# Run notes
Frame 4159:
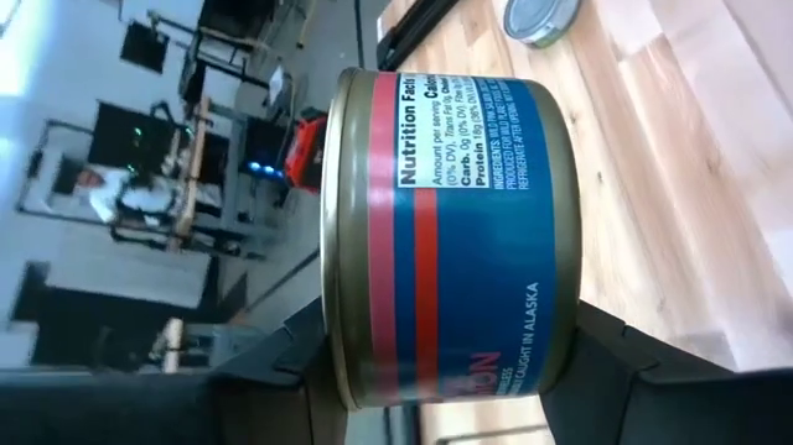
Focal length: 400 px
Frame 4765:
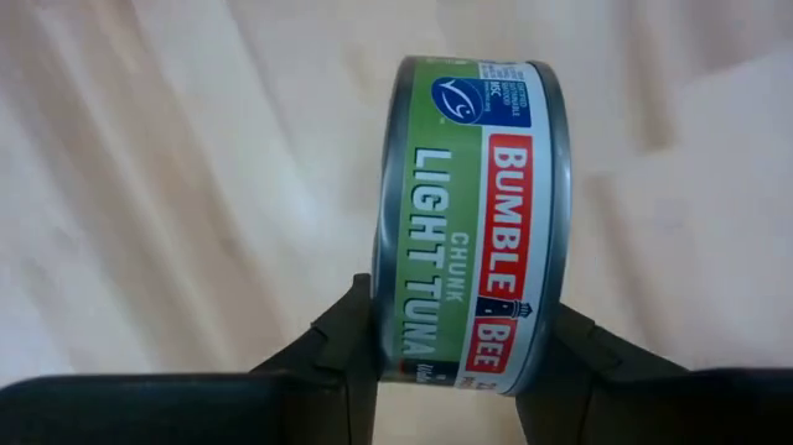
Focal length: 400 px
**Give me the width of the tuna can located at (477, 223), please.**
Roughly 32 millimetres

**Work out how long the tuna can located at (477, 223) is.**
Roughly 65 millimetres

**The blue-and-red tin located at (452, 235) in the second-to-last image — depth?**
Roughly 67 millimetres

